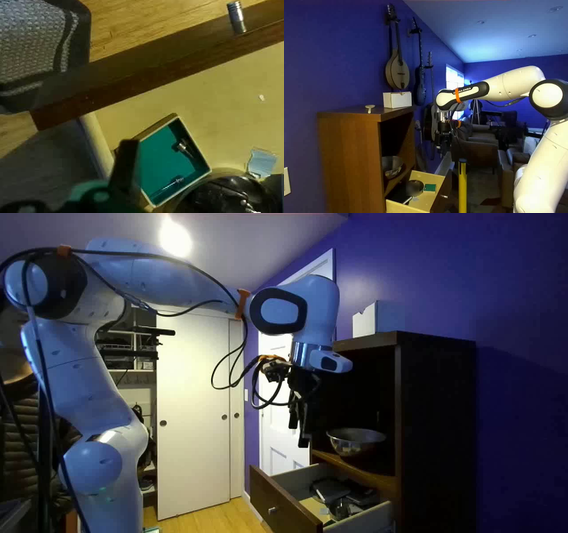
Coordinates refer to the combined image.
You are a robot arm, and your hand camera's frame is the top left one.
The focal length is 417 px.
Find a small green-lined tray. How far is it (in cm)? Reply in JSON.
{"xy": [160, 162], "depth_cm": 41.3}
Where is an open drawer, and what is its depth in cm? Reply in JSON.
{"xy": [217, 97], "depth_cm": 42.3}
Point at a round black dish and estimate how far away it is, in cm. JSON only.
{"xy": [256, 188], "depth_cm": 45.0}
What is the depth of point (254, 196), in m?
0.45
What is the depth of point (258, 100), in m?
0.43
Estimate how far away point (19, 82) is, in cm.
125.9
